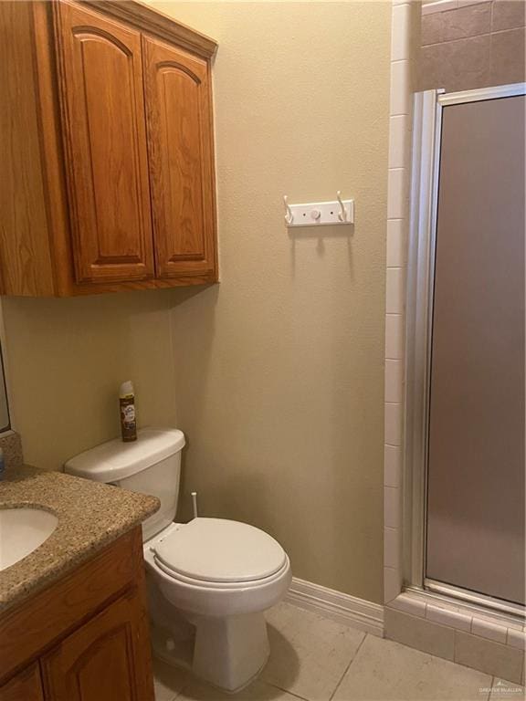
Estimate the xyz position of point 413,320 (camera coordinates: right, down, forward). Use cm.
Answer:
(51, -10, 173)

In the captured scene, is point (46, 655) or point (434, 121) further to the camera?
point (434, 121)

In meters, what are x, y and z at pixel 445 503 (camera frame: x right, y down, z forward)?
(0.67, 0.56, 1.89)

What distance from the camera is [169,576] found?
1.61 metres

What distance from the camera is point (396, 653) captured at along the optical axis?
181cm

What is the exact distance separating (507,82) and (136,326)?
63.2 inches

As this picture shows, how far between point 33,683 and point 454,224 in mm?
1690

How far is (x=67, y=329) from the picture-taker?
5.59ft

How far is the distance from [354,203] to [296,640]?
1.56 m

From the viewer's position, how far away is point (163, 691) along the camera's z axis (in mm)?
1683

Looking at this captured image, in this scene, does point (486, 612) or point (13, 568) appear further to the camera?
point (486, 612)

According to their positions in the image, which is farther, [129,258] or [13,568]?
[129,258]

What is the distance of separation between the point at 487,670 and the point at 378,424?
88 centimetres

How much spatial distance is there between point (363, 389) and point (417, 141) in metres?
0.82

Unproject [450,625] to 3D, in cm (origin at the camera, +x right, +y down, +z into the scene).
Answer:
(64, 94, 175)

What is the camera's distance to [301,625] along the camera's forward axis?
76.9 inches

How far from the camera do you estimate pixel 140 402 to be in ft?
6.64

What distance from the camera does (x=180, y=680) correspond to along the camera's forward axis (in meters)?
1.73

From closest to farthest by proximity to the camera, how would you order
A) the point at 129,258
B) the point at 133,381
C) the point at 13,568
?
the point at 13,568 < the point at 129,258 < the point at 133,381

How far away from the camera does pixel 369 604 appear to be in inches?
74.6

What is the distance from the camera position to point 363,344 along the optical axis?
1.73 meters

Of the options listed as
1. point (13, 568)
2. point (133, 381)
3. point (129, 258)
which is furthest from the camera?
point (133, 381)

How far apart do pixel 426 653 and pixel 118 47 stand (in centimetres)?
219
